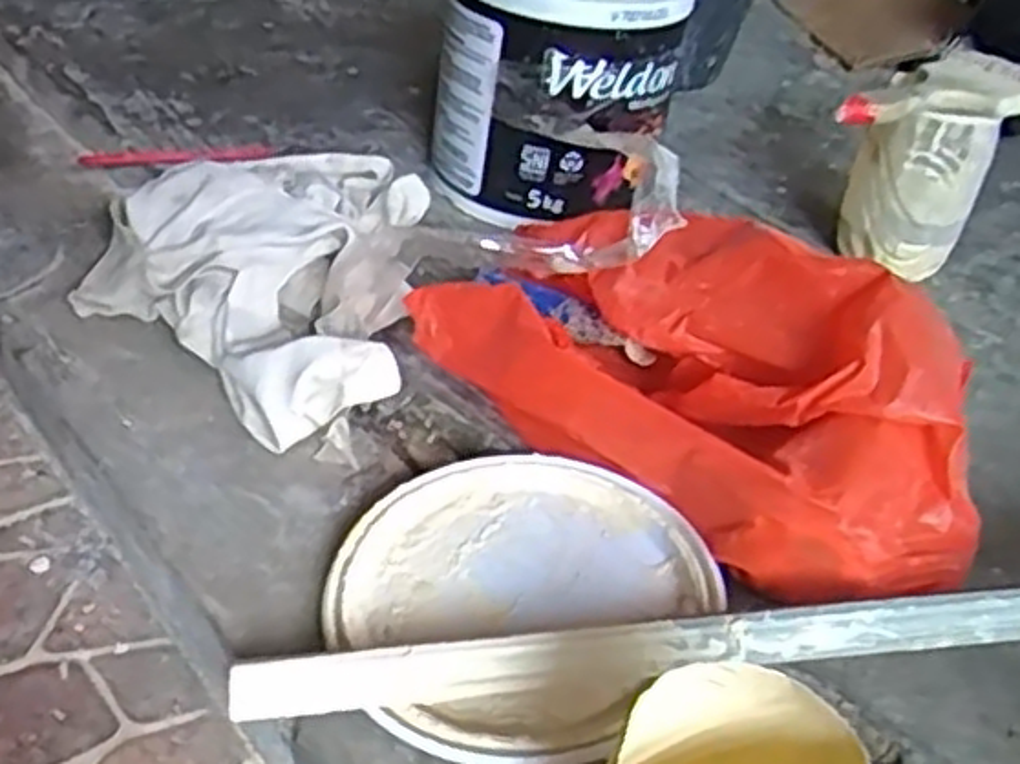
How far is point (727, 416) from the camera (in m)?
0.51
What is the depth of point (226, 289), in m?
0.63
